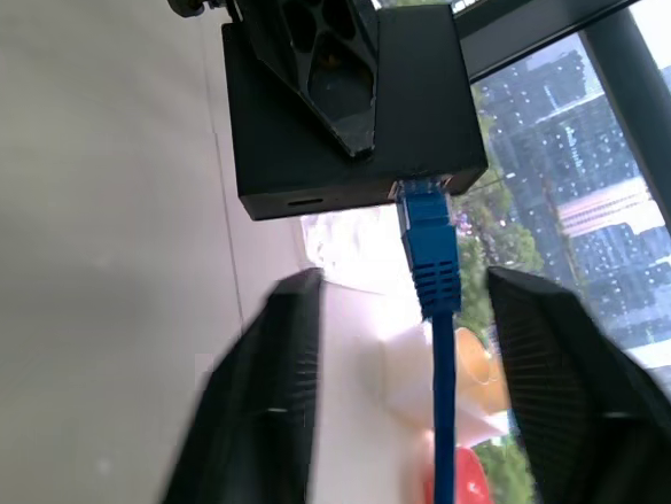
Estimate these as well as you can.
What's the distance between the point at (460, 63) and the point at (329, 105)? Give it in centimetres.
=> 4.5 centimetres
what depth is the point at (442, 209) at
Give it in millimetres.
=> 108 millimetres
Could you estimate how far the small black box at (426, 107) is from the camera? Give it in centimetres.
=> 11.5 centimetres
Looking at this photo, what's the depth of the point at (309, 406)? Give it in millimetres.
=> 76 millimetres
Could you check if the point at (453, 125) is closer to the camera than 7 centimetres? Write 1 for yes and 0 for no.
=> 0
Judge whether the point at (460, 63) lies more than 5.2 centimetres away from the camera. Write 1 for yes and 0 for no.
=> 1
